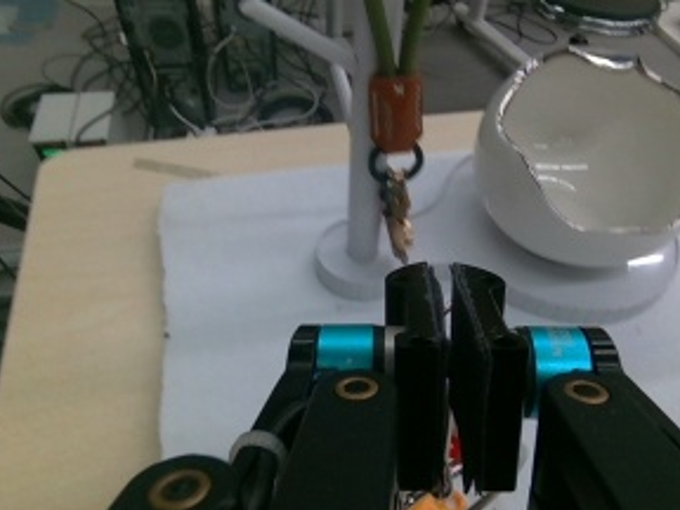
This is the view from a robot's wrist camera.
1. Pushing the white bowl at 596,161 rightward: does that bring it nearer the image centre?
no
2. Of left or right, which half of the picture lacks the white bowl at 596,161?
left
